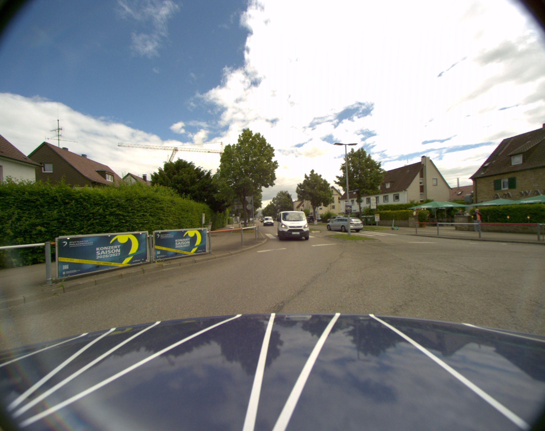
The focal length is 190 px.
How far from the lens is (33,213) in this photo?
6.11 meters

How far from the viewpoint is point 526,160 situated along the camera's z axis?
23082 mm

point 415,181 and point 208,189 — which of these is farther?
point 415,181

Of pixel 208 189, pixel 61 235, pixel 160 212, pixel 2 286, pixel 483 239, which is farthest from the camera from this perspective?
pixel 208 189

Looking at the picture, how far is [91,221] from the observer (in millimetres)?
7145

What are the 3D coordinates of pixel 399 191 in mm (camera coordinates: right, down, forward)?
(24140, -5018, 36687)

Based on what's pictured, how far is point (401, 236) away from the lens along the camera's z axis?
1505 centimetres

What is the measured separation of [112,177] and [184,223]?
77.0 ft

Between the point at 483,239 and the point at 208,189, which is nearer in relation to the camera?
the point at 483,239

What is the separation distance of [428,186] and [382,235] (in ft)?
93.5

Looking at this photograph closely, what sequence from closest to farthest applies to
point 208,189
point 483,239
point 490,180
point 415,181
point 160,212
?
point 160,212 < point 483,239 < point 208,189 < point 490,180 < point 415,181

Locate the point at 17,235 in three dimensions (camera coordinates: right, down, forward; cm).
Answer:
(-770, 55, 576)

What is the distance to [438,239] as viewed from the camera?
1294 cm

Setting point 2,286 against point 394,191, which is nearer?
point 2,286

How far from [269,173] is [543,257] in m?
18.0

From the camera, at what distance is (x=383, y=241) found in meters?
12.3

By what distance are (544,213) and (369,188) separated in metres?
12.4

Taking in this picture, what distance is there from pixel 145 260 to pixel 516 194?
37830 mm

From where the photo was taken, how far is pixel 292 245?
1125cm

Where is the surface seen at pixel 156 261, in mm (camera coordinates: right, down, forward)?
(-3699, 1371, 6035)

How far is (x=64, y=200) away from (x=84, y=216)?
76 centimetres

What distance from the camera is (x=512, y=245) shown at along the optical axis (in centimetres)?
1007

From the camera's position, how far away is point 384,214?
26.4m
